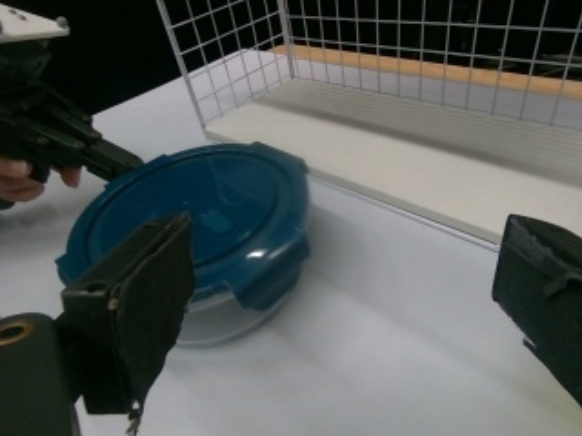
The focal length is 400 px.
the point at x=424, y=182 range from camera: 31 cm
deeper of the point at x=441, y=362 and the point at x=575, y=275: the point at x=441, y=362
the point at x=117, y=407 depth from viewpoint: 7 cm
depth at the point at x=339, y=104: 44 cm
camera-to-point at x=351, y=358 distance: 22 cm
